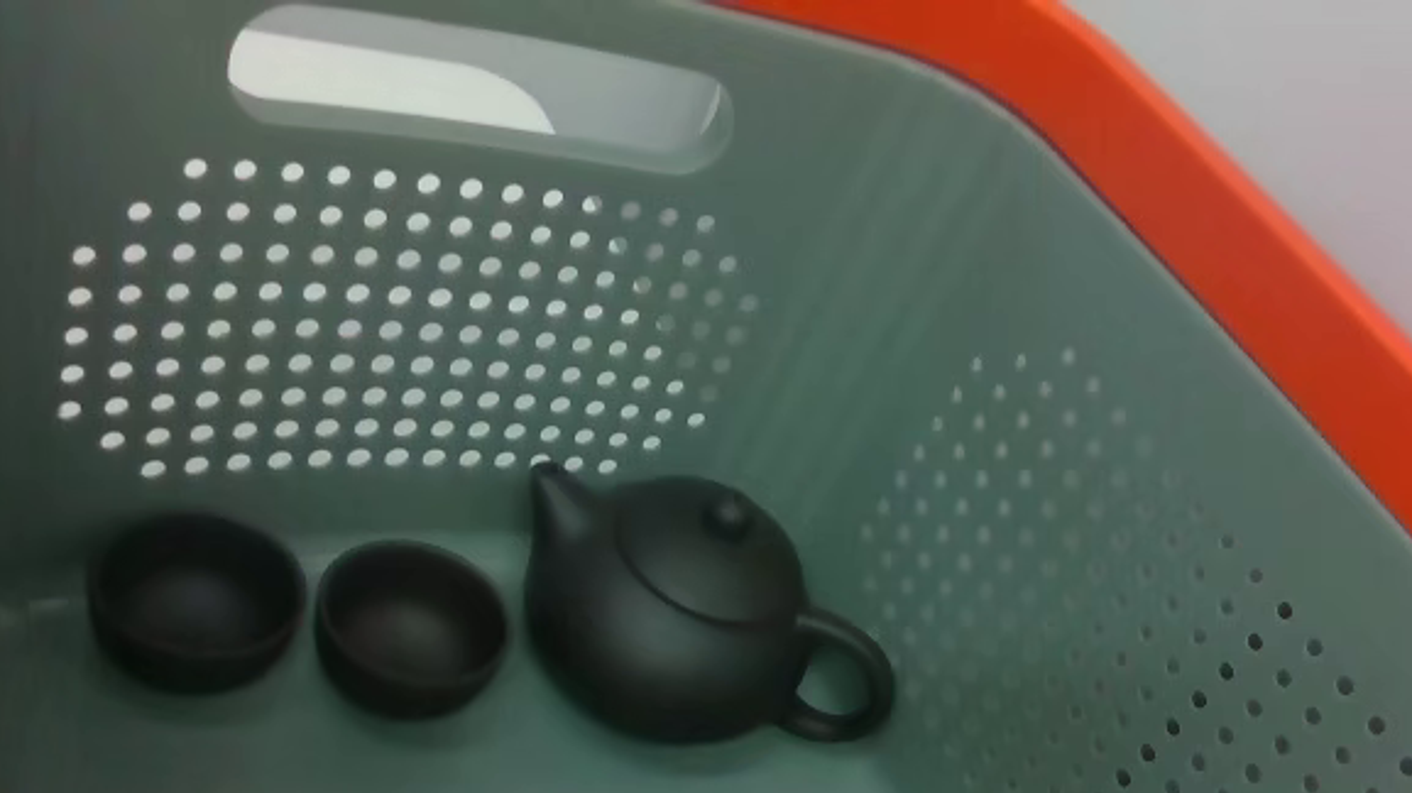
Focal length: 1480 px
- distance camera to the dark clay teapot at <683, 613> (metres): 0.375
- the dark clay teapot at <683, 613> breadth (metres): 0.081
